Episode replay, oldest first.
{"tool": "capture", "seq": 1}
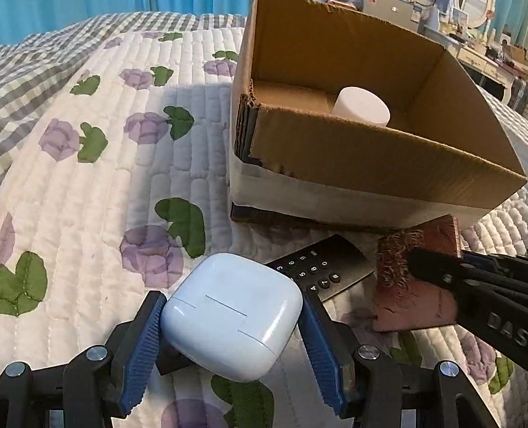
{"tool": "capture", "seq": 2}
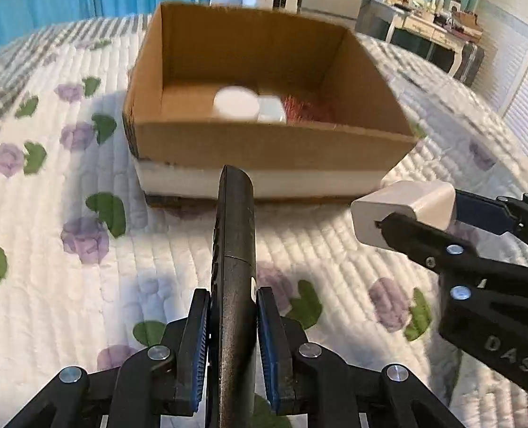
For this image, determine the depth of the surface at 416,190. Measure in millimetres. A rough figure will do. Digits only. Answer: 152
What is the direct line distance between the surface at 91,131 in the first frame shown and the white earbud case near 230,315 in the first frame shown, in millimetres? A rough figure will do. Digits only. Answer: 197
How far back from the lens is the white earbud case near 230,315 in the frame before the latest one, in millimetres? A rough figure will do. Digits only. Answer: 97
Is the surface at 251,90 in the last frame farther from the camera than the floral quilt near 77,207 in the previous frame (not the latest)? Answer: yep
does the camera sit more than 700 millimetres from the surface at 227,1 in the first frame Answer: yep
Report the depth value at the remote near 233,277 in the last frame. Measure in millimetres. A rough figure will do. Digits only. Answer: 108
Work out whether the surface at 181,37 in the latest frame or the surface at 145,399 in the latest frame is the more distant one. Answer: surface at 181,37 in the latest frame
